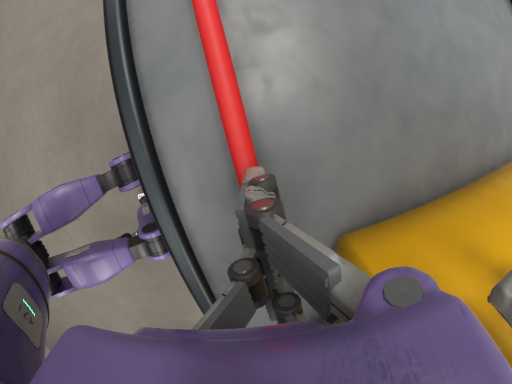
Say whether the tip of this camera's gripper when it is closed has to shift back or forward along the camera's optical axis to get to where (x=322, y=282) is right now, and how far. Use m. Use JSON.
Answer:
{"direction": "back", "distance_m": 0.102}

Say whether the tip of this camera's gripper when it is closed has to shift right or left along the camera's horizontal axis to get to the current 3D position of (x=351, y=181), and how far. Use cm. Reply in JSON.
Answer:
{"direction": "right", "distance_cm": 7.6}

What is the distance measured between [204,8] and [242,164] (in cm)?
11.6

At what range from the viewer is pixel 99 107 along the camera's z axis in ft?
2.716

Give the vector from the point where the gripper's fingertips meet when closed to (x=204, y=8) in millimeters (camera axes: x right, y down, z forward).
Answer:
(-41, -148, -37)

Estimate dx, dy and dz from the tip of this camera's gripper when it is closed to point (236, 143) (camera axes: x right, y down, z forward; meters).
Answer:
(-0.019, -0.055, -0.003)

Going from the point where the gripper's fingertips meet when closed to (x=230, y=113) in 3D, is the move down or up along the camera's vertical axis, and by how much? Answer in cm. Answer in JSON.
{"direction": "up", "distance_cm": 7.4}

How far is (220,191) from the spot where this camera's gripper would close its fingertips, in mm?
48

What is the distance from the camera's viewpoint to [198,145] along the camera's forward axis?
157 mm

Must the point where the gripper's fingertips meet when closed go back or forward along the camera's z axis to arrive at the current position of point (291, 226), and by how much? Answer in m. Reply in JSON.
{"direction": "back", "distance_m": 0.082}

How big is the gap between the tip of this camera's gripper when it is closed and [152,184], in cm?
9.1

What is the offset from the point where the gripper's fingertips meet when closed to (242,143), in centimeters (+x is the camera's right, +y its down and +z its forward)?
(-1.5, -5.5, -0.3)

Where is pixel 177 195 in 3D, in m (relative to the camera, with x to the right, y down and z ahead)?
(-0.064, 0.003, 0.169)

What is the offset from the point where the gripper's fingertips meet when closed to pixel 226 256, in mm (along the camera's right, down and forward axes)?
(-33, 36, 45)

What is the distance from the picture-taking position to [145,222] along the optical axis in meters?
0.613

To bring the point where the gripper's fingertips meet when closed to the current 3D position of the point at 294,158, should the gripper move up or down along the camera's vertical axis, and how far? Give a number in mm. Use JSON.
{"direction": "up", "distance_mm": 48}

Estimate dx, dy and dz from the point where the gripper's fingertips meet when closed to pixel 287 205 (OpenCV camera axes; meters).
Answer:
(0.020, -0.011, 0.032)

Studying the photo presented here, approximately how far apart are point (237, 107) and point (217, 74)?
26 millimetres

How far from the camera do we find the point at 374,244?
0.522 ft
